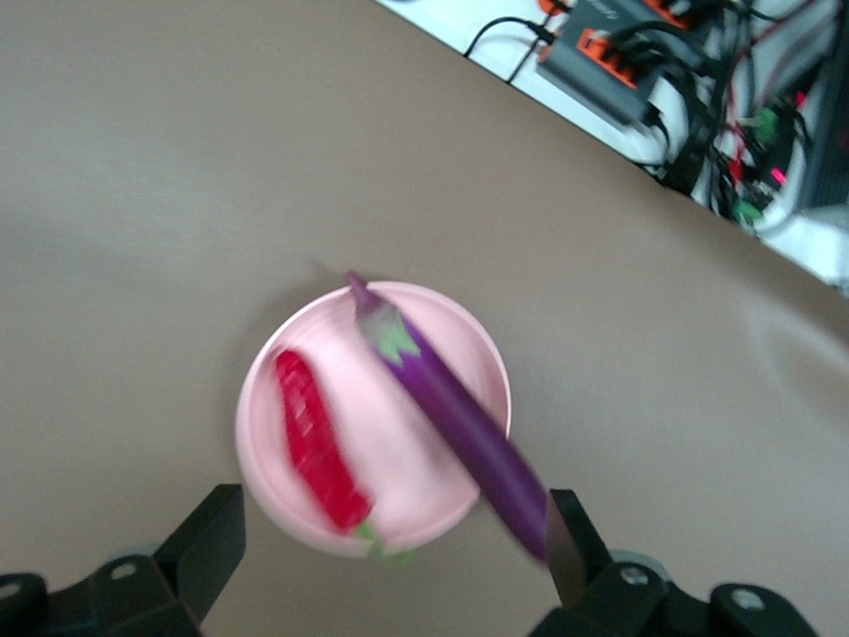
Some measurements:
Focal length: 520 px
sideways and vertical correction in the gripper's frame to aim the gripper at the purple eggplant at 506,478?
right 66 mm / down 68 mm
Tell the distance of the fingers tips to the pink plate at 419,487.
257 mm
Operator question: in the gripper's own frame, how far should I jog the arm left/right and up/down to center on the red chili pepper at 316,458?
left 70 mm / down 51 mm
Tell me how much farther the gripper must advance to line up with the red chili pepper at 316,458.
198 mm
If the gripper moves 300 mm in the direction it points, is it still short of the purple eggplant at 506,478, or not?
no
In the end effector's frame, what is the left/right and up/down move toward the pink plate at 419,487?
right 3 mm / down 90 mm
